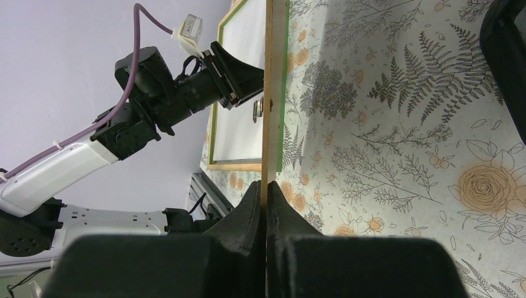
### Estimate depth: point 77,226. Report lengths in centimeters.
Somewhere near 47.3 centimeters.

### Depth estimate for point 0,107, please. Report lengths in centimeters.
It's roughly 64.2 centimeters from the lens.

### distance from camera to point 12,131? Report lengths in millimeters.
It's roughly 664 millimeters from the lens.

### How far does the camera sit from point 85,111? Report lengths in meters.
About 0.726 meters from the camera.

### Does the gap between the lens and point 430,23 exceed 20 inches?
No

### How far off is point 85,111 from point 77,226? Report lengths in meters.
The distance is about 0.385 meters.

